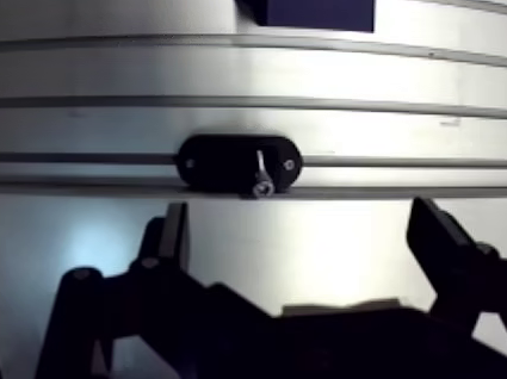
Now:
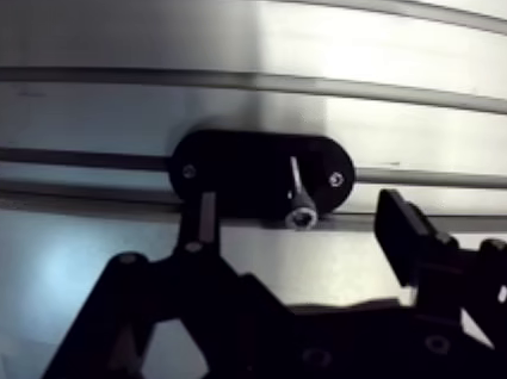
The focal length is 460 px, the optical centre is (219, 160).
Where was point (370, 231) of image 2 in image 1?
[317, 200]
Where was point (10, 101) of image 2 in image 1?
[61, 120]
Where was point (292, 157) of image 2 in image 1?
[258, 150]
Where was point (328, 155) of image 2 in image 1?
[282, 148]
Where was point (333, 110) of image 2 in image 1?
[287, 117]
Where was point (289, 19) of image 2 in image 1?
[252, 58]
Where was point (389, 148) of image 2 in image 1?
[327, 141]
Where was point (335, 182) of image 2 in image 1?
[289, 166]
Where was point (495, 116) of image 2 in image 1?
[407, 115]
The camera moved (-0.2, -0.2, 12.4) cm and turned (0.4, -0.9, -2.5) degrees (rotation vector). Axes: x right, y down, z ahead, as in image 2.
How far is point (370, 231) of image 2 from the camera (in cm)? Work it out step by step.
In image 1: (317, 200)
Lens distortion: too large to triangulate
Estimated depth ≈ 26.2 cm
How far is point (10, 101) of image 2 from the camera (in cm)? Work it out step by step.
In image 1: (61, 120)
Lens distortion: too large to triangulate
Estimated depth ≈ 25.2 cm
